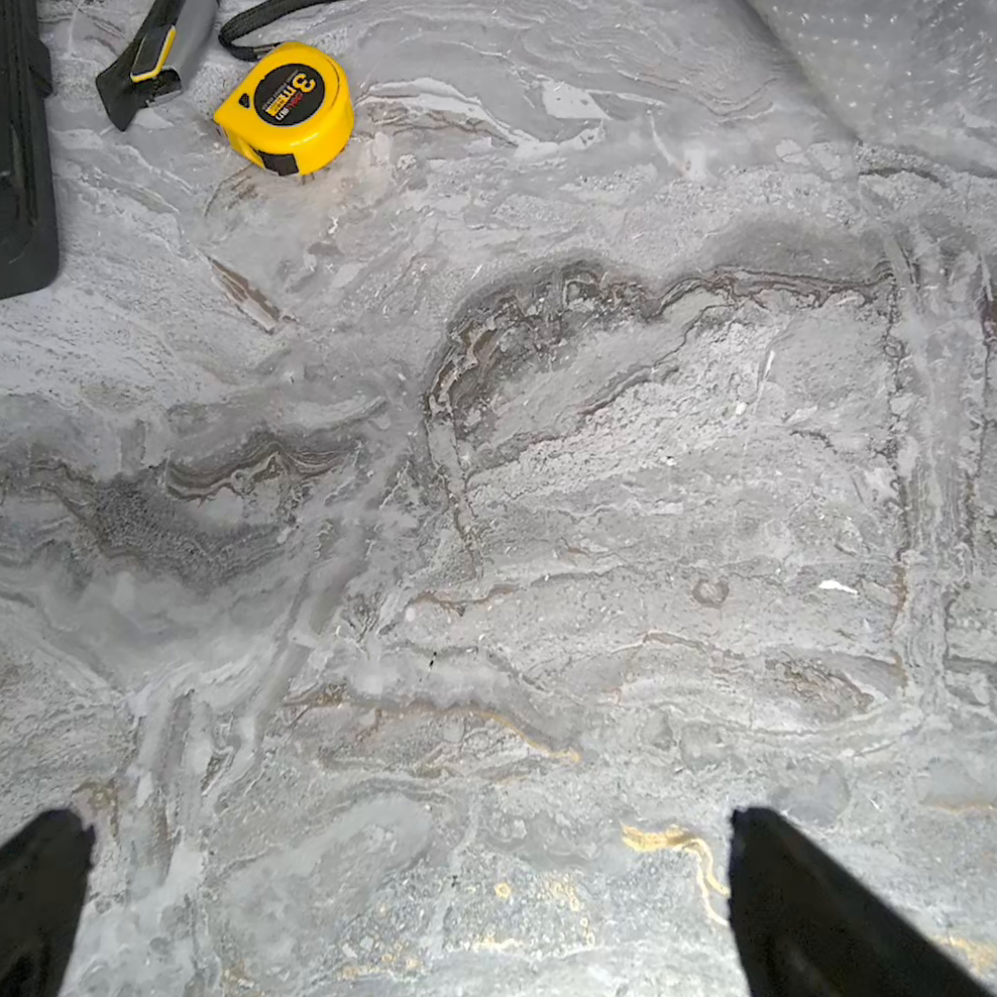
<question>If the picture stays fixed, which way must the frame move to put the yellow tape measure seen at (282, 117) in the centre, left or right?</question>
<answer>Left.</answer>
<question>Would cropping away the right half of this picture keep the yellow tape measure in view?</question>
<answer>Yes.</answer>
